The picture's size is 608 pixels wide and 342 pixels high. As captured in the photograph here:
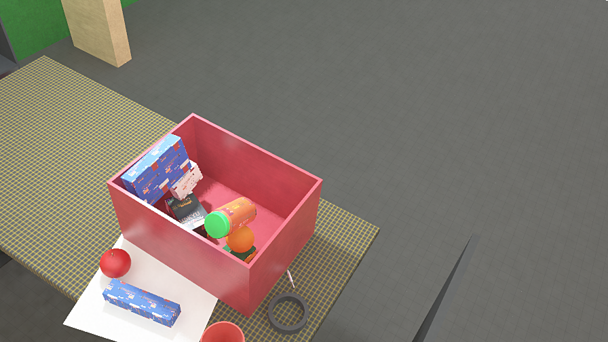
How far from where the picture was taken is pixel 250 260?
1.305 metres

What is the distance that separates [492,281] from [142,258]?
1746 millimetres

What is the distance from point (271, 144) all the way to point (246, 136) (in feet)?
0.495

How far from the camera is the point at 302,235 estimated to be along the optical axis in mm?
1296

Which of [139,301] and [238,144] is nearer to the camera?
[139,301]

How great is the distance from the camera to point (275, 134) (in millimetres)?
2962

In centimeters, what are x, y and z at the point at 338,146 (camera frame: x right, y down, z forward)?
(19.8, -14.3, 293.8)

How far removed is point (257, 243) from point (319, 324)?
26.9 cm

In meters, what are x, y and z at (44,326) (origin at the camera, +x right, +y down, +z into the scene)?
(-1.062, 0.635, 2.082)

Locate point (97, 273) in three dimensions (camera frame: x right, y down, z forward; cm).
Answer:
(-50.7, 25.0, 124.7)

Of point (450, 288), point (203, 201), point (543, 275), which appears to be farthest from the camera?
point (543, 275)

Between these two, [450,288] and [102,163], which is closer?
[450,288]

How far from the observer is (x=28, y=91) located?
5.482ft

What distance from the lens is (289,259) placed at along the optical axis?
4.212 feet

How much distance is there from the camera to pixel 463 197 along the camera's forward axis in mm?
2751

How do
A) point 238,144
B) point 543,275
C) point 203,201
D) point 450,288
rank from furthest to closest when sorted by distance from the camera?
1. point 543,275
2. point 203,201
3. point 238,144
4. point 450,288

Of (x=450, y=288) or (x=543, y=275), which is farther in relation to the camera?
(x=543, y=275)

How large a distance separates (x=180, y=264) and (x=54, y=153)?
23.09 inches

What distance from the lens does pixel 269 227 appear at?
1379 mm

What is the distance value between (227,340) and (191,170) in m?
0.437

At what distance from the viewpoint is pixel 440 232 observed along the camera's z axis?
8.461ft

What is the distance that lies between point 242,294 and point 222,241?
0.232 metres

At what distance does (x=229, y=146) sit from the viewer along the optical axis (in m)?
1.335
